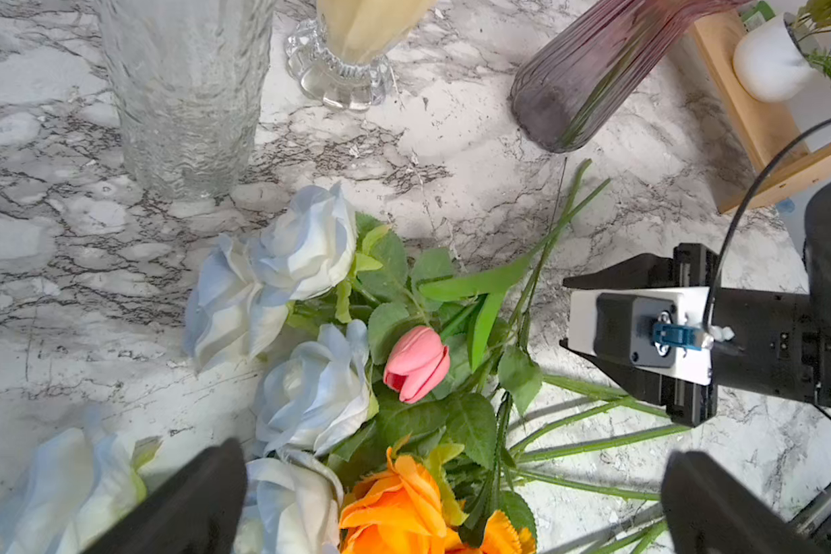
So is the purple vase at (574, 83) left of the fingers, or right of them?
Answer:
right
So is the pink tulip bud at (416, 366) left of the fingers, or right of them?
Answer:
left
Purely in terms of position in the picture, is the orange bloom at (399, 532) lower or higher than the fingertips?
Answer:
lower
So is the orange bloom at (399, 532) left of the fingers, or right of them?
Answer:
left
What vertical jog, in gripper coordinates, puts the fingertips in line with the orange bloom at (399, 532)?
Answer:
down 13.0 cm
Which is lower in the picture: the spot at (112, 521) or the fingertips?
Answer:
the spot at (112, 521)
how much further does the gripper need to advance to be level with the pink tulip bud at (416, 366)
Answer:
approximately 12.8 cm
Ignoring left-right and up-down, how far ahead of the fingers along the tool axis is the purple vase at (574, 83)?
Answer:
approximately 34.7 cm
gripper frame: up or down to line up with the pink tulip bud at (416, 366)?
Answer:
down
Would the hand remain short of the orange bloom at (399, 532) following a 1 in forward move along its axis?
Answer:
yes
